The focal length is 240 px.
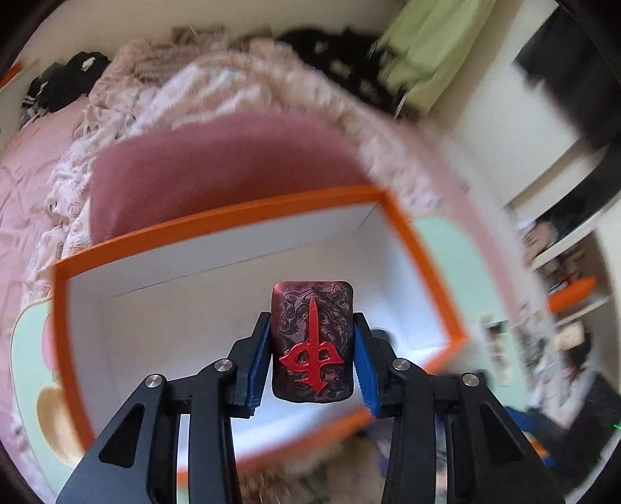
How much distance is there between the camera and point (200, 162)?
0.569 ft

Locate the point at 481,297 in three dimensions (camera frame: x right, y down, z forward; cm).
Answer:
(21.7, 4.7, 24.2)

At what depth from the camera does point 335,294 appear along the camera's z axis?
10.6 cm

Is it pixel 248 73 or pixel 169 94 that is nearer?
pixel 169 94

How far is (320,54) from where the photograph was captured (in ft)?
2.563

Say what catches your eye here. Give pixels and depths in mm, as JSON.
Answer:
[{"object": "orange box", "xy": [248, 207], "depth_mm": 136}, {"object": "dark red case", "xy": [313, 341], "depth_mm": 97}]

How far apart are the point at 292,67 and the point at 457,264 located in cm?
76.8

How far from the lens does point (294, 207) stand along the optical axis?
15.2 cm

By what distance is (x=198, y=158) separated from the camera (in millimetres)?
174

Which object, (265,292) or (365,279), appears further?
(365,279)

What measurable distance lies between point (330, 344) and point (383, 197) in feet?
0.426

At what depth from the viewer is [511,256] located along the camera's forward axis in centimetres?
65.8

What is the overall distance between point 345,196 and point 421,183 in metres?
0.515

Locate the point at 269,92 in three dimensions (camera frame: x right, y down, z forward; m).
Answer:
(-0.087, -0.362, 0.416)

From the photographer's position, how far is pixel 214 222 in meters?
0.130

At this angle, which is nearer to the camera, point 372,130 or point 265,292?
point 265,292

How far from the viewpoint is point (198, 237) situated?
5.27 inches

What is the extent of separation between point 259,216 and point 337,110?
52.9cm
